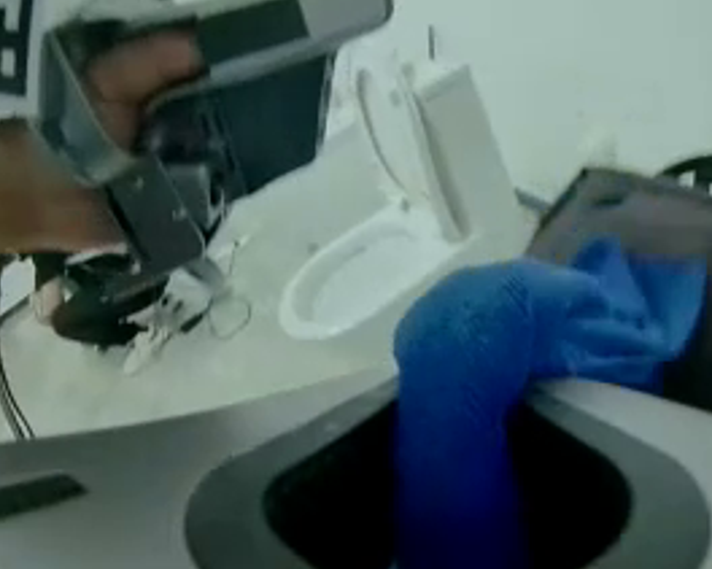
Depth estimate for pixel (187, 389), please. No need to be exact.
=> approx. 1.46 m
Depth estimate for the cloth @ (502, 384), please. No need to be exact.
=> approx. 0.09 m
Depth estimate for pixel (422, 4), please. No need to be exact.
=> approx. 1.16 m
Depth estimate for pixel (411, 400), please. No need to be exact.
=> approx. 0.09 m
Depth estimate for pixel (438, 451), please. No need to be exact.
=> approx. 0.09 m
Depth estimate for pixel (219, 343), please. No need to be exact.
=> approx. 1.56 m
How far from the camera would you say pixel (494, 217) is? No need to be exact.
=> approx. 0.84 m
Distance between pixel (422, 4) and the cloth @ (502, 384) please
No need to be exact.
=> approx. 1.46 m
